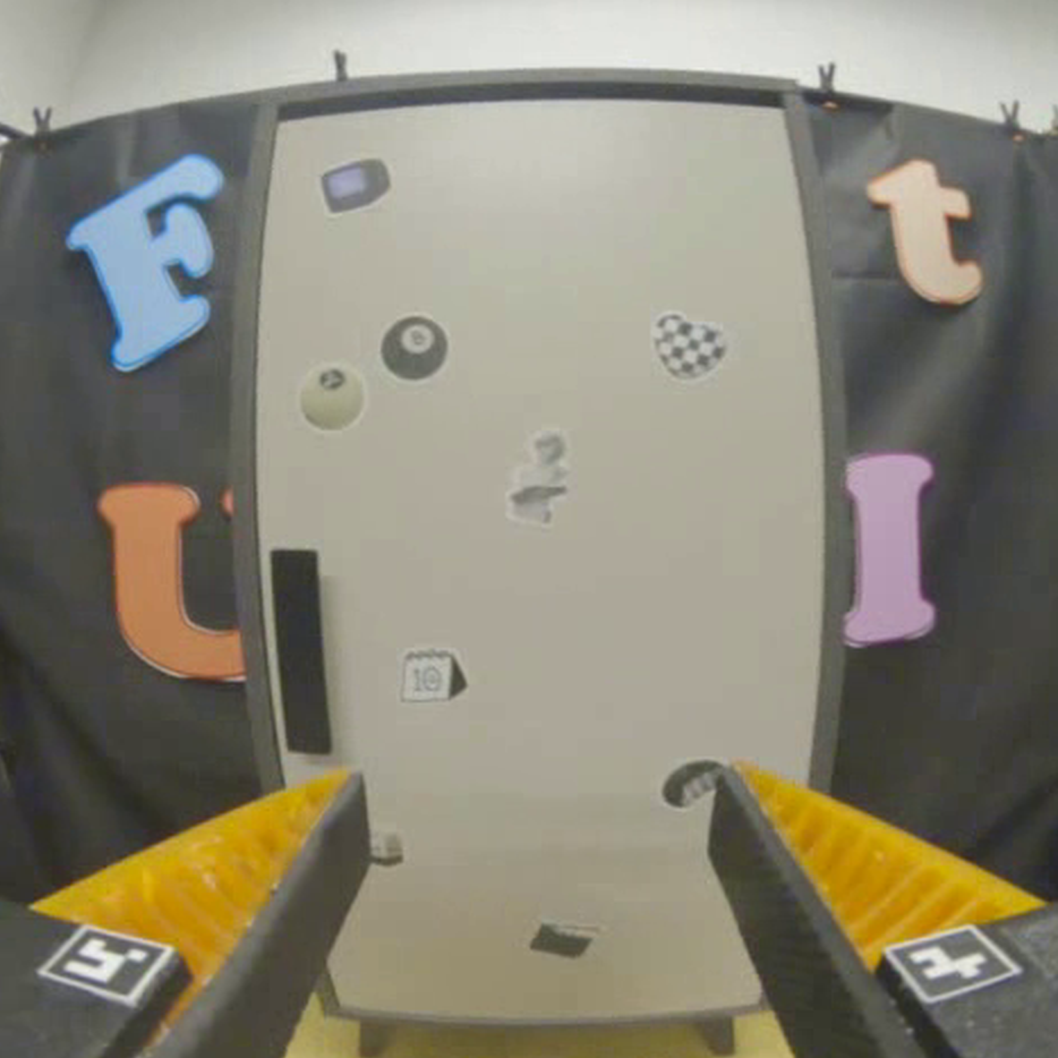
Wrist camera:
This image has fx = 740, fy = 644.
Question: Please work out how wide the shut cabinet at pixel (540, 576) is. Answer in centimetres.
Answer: roughly 36.4 cm

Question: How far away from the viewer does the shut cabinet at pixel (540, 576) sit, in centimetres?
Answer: Roughly 45.1 cm from the viewpoint.

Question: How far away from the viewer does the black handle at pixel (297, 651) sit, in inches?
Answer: Approximately 17.4 in.

